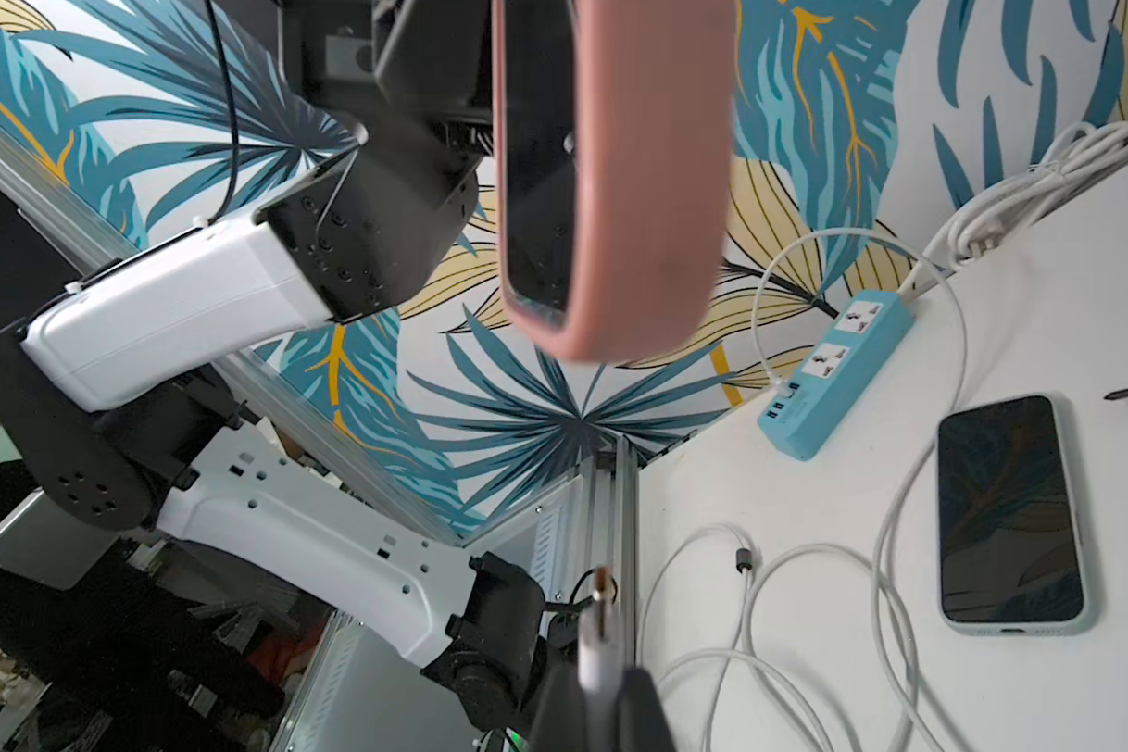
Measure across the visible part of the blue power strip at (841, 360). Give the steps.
True size: about 16.4 cm
Opposite edges: (777, 447), (892, 293)
Size in pixels = sqrt((892 - 777)^2 + (447 - 293)^2) = 192 px
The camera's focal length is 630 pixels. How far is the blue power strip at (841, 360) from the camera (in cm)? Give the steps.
Depth = focal length * true size / size in pixels = 630 * 16.4 / 192 = 53.8 cm
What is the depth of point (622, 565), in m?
0.595
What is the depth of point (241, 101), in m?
0.598
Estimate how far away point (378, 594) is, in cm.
40.0
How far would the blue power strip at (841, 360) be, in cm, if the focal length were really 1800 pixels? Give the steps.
Depth = focal length * true size / size in pixels = 1800 * 16.4 / 192 = 153.7 cm
